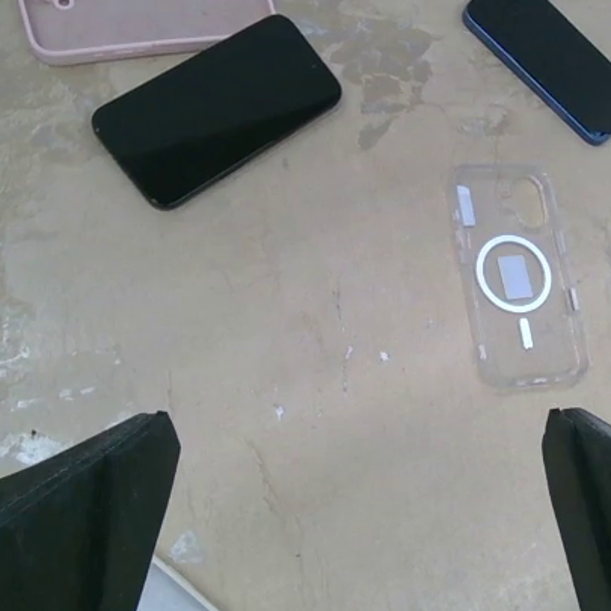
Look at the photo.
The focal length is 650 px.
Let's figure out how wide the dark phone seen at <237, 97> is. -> 2.9 in.
